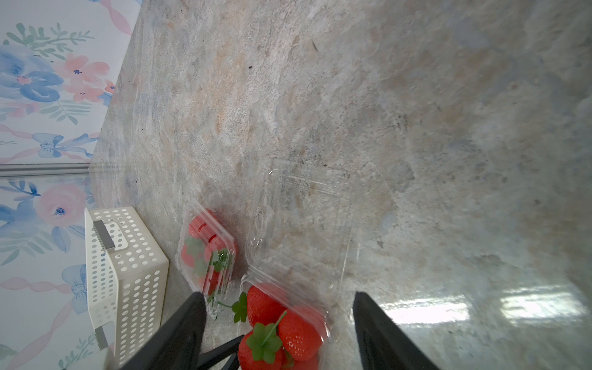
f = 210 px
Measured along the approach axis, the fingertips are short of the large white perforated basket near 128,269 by 18cm.
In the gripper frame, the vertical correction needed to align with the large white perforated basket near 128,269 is 18cm down.
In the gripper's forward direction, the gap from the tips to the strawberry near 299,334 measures 4cm.
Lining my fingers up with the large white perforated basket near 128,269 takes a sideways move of 26cm to the left.
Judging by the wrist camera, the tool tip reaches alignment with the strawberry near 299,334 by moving down.
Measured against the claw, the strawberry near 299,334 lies right.
